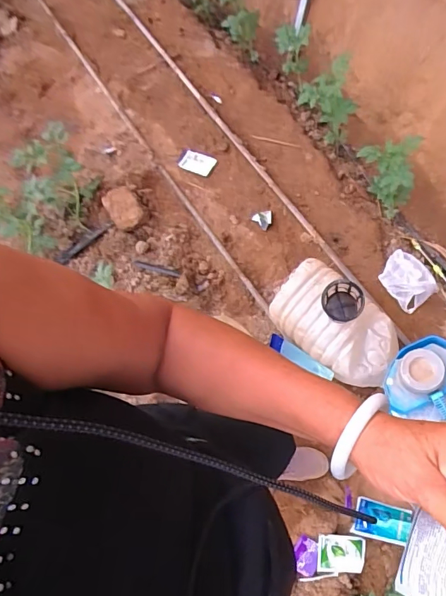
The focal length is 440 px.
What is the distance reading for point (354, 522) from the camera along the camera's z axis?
105.6cm

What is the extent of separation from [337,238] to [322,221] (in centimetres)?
8.9

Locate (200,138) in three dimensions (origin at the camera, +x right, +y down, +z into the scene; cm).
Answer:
(-3.7, -59.4, 185.8)

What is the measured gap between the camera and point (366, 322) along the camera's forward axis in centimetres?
116.3

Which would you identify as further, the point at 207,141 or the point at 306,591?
the point at 207,141

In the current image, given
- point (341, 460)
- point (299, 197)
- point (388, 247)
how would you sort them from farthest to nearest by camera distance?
point (299, 197) → point (388, 247) → point (341, 460)

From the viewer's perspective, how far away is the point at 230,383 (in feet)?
1.216

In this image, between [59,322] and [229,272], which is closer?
[59,322]

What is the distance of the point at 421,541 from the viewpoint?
11.11 inches

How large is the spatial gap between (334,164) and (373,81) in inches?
12.09

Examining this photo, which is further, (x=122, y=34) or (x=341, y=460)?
(x=122, y=34)

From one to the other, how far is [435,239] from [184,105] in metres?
1.140

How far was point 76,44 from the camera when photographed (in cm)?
219.0

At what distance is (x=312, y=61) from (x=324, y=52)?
0.197 ft

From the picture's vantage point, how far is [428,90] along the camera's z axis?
148.3 cm

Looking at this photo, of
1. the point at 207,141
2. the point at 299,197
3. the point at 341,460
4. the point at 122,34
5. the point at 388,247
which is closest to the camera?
the point at 341,460

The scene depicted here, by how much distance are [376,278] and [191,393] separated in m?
1.161

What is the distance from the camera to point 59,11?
2309mm

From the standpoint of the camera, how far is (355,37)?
1.678 metres

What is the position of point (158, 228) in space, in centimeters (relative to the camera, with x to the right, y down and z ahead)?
(-18.9, -22.7, 171.6)

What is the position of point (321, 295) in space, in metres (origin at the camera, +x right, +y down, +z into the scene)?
(0.292, 0.000, 1.191)

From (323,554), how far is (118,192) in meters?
1.350

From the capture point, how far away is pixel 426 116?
1504 mm
